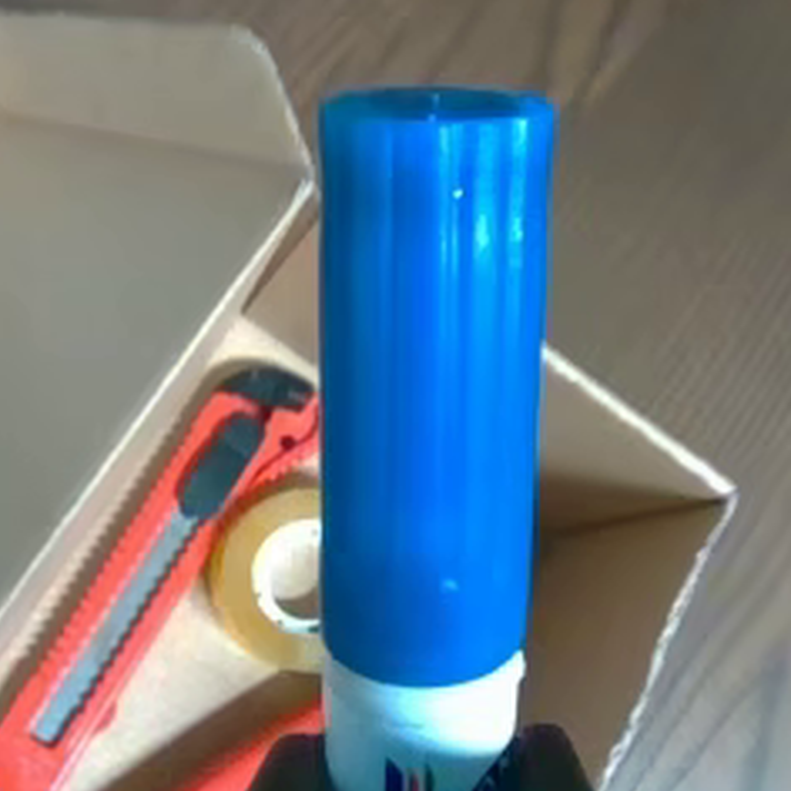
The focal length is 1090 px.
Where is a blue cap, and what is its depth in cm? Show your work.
Pixel: (434, 152)
Endpoints: (320, 387), (537, 387)
Apparent size = 537 − 320 = 217 px
True size ≈ 1.4 cm
Distance from the camera = focal length × true size / apparent size = 1090 × 1.4 / 217 = 7.0 cm
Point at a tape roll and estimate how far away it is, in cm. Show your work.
Pixel: (263, 568)
Endpoints: (263, 498), (267, 662)
Apparent size = √((267 − 263)² + (662 − 498)²) = 164 px
True size ≈ 4.8 cm
Distance from the camera = focal length × true size / apparent size = 1090 × 4.8 / 164 = 31.9 cm
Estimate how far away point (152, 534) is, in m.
0.319
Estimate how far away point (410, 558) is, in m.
0.072
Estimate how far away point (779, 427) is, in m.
0.415
